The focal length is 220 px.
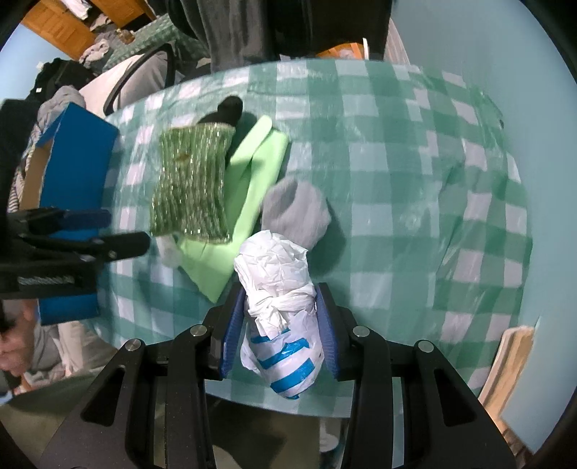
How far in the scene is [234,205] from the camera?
0.20m

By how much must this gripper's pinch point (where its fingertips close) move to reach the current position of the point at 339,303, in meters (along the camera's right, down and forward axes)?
(0.049, 0.021, 0.046)

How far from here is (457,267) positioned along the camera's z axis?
15.0 centimetres

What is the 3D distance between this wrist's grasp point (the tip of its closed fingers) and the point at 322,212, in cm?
6.5

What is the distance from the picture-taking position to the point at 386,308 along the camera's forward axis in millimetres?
164

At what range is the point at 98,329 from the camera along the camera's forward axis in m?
0.24

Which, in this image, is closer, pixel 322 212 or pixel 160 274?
pixel 322 212

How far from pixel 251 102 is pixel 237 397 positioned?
318 millimetres

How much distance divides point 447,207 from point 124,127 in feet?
1.46

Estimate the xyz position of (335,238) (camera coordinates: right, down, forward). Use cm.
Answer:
(4.7, 0.4, 18.2)

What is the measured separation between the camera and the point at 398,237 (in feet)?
0.55

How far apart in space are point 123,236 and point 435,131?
0.946ft

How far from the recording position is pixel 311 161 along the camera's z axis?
0.19m

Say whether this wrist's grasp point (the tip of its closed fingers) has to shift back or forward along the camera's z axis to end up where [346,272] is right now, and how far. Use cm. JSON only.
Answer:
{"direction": "forward", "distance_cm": 4.8}

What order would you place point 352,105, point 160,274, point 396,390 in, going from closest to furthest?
1. point 396,390
2. point 352,105
3. point 160,274

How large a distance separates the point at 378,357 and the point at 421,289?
0.13 meters

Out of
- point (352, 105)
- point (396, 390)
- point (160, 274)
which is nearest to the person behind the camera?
point (396, 390)

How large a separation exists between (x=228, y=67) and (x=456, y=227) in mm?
622

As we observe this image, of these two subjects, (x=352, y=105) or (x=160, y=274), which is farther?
(x=160, y=274)

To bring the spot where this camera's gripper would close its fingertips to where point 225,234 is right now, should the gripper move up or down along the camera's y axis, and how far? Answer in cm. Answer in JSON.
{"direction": "up", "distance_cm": 3.6}

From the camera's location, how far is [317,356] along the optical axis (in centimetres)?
9.6

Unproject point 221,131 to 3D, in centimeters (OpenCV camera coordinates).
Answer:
(-4.5, -8.0, 15.7)

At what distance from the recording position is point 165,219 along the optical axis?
18.8 cm

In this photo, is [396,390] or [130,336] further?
[130,336]

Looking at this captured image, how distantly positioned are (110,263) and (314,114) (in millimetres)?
316

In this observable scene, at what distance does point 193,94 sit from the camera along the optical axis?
0.24m

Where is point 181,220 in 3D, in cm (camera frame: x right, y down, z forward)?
(-9.1, -1.2, 19.4)
